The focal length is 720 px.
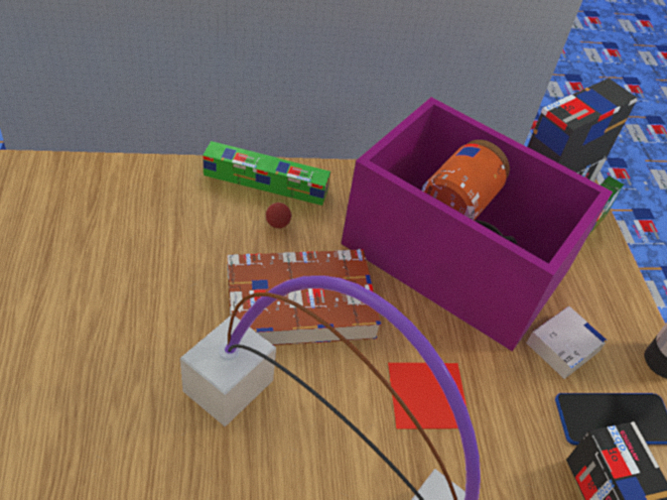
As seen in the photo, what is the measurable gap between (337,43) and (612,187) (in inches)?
22.76

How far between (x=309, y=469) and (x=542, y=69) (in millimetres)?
989

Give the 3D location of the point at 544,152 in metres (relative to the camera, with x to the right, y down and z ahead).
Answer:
(0.316, -0.146, 1.068)

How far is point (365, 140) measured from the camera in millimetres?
1564

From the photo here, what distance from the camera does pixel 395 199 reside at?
967 mm

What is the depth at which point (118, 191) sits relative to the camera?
1117mm

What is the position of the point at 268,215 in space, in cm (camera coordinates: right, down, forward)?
(-9.8, -5.1, 108.0)

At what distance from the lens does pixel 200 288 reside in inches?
39.85

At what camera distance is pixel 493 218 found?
1.133 m

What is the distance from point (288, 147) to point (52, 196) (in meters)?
0.587

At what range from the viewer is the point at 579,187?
1.004m

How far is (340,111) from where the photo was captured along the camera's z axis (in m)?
1.499

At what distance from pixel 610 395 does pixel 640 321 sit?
0.159m

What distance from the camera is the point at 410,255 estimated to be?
1.014 metres

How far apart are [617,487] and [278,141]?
1000 millimetres

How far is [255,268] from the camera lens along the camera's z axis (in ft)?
3.290

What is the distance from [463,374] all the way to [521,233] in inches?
10.73

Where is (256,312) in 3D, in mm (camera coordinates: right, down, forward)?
(-85, 69, 793)
